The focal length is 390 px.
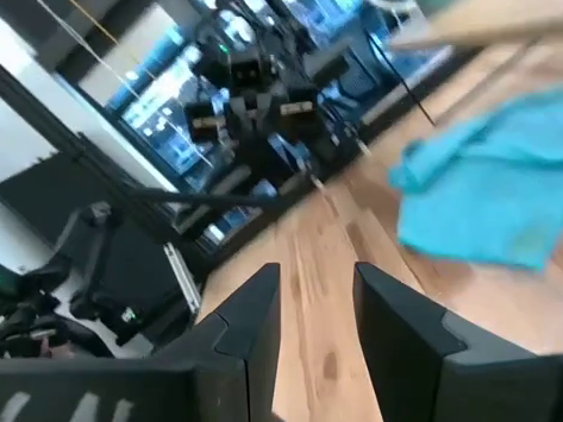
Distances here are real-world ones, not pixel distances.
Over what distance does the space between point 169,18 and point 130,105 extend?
2.388 ft

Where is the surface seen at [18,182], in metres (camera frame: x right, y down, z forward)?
(-1.640, -0.178, 2.386)

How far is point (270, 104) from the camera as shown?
1.767 feet

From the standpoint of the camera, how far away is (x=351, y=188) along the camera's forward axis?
0.65m

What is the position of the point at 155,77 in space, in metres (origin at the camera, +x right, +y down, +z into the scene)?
(-0.993, -1.050, 3.024)

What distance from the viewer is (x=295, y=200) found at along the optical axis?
791mm

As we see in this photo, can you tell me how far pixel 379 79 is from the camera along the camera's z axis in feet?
7.76

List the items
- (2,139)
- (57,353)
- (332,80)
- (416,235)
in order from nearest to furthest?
1. (416,235)
2. (57,353)
3. (332,80)
4. (2,139)

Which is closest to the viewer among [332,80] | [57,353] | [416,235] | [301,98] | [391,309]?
[391,309]

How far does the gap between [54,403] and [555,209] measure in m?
0.37

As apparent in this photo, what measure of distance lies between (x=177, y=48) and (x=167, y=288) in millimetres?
2552

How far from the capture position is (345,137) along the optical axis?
0.74 metres

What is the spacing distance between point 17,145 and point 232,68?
268.5 centimetres

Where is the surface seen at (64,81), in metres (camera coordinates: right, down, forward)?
(-1.626, -0.974, 2.874)

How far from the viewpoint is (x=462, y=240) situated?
14.32 inches

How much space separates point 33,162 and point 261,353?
3072 mm

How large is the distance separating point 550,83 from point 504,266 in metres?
0.29

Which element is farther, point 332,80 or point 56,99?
point 56,99

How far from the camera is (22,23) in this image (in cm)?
269.9

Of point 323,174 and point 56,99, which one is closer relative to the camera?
point 323,174

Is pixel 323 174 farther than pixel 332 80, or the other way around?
pixel 332 80

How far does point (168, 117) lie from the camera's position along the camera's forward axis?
317.2cm

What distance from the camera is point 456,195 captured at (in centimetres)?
41.5
